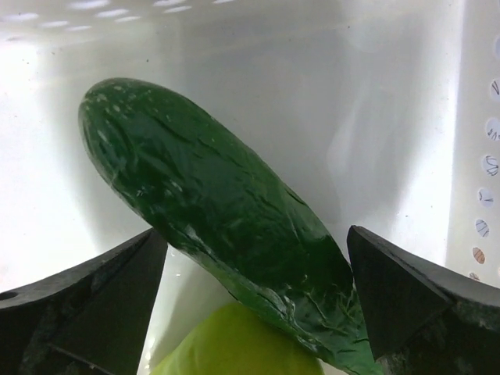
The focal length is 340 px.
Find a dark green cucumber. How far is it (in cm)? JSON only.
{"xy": [191, 179], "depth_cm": 10.2}
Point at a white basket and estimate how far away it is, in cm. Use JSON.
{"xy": [375, 91], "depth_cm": 13.4}
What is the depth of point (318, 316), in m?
0.12
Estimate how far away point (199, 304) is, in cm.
17.0
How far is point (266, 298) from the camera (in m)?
0.12
